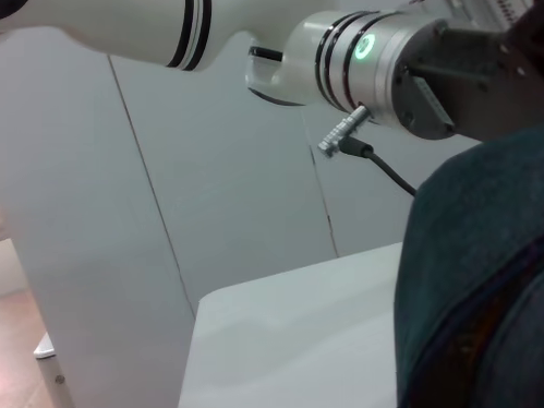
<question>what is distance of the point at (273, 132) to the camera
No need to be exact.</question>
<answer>1.4 m, roughly.</answer>
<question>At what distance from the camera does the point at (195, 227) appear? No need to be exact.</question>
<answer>1.5 m or so.</answer>
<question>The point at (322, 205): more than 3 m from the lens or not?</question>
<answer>No</answer>
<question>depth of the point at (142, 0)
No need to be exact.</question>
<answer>That's 0.4 m.</answer>
